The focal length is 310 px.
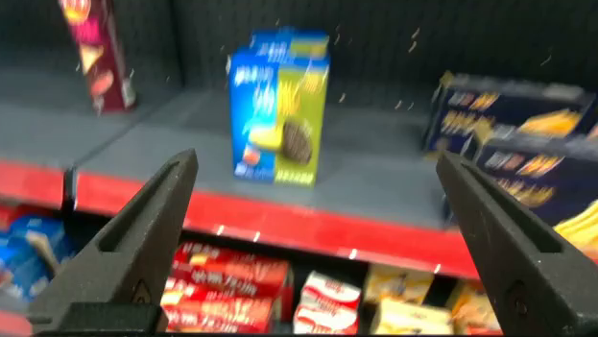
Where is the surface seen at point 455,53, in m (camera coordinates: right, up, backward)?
(0.223, 0.165, -0.452)

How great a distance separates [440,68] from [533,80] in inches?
5.17

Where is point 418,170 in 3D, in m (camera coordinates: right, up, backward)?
(0.141, -0.002, -0.378)

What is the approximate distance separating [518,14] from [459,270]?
34.7cm

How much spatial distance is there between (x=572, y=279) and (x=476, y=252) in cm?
2.9

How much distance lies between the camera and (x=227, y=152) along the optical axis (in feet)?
1.23

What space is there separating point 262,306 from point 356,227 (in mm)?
314

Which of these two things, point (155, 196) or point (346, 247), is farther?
point (346, 247)

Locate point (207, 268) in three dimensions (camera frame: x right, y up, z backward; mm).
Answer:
(-172, -187, -589)

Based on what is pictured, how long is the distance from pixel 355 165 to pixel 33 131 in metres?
0.42

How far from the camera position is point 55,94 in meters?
0.53

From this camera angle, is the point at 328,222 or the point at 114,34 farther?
the point at 114,34

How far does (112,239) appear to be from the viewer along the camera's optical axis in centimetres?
7.9

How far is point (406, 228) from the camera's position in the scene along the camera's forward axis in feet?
0.98

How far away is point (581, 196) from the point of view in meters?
0.26

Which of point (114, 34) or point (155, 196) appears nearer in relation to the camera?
point (155, 196)

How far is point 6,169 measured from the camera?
1.158ft

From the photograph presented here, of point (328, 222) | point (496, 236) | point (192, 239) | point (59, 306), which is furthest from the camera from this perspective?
point (192, 239)

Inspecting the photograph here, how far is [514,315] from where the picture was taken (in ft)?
0.27

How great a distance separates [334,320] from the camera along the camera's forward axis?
495mm

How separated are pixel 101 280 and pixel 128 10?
0.56 metres

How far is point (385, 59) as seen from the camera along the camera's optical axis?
47.2cm

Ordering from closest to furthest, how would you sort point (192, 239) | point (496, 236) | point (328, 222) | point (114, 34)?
point (496, 236)
point (328, 222)
point (114, 34)
point (192, 239)
